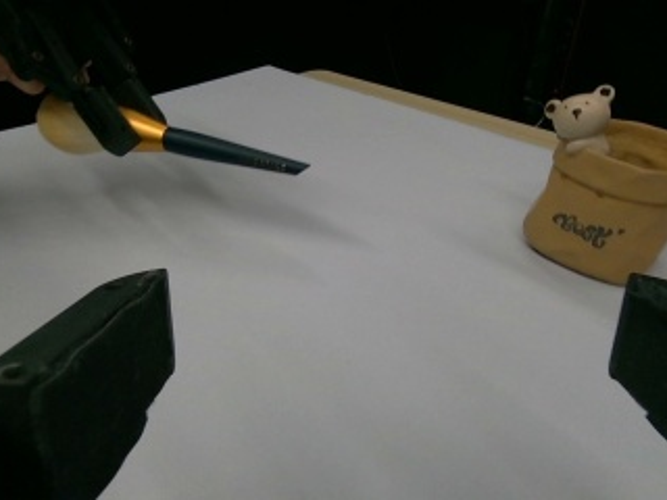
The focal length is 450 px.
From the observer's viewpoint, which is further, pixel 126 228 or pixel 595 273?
pixel 126 228

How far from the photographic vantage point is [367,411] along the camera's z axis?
207 millimetres

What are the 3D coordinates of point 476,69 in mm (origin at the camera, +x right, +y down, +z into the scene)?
(476, -601, 1491)

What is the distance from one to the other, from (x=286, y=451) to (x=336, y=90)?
49.0 cm

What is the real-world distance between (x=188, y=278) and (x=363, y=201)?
146 millimetres

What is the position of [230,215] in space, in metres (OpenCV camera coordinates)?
(-0.079, -0.026, 0.350)

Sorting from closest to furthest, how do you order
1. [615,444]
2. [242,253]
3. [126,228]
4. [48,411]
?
[48,411] < [615,444] < [242,253] < [126,228]

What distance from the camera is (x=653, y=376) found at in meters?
0.08

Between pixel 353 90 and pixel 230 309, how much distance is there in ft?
1.51

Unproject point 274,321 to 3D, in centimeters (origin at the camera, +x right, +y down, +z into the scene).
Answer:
(-3.3, 4.0, 25.7)

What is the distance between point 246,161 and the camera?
11.42 inches

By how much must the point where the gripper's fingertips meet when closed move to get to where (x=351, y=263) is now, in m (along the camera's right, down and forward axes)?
(0.000, 0.002, 0.184)

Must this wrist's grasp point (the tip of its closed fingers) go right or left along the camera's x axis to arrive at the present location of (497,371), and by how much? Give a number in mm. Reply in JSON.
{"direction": "right", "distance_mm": 69}

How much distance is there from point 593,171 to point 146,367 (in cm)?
24.7

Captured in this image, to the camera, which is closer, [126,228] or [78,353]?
[78,353]

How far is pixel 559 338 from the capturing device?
0.771ft

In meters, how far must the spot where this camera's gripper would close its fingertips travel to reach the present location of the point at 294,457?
0.12

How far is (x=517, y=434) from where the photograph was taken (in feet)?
0.63

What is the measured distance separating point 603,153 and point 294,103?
388mm

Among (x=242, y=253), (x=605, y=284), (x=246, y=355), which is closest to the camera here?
(x=246, y=355)

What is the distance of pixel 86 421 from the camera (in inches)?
2.53

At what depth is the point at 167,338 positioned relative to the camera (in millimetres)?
88

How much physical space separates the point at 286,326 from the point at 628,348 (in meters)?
0.19

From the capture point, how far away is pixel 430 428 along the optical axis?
0.20m

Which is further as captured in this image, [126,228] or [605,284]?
[126,228]

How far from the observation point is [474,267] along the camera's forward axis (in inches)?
11.26

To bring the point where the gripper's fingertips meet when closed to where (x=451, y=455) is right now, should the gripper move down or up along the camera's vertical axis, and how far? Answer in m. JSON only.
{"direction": "down", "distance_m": 0.079}
